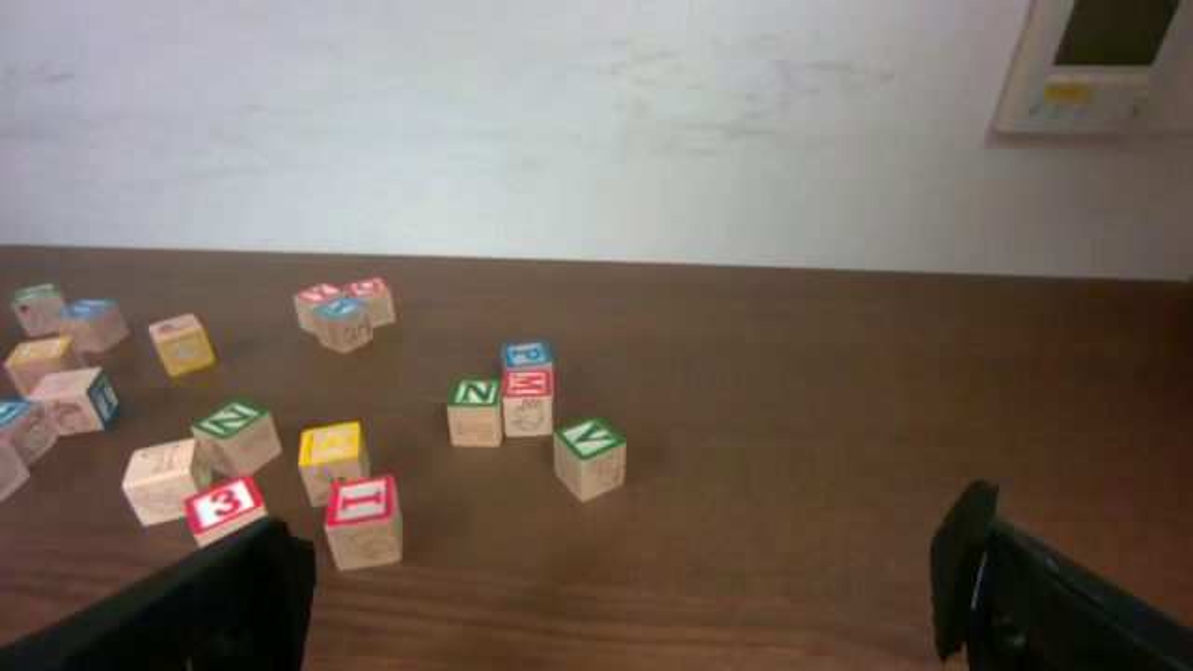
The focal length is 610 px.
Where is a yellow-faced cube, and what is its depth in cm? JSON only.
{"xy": [332, 457], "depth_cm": 31.8}
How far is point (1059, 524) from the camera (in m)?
0.32
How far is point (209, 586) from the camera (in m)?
0.07
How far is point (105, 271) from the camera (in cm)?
59.4
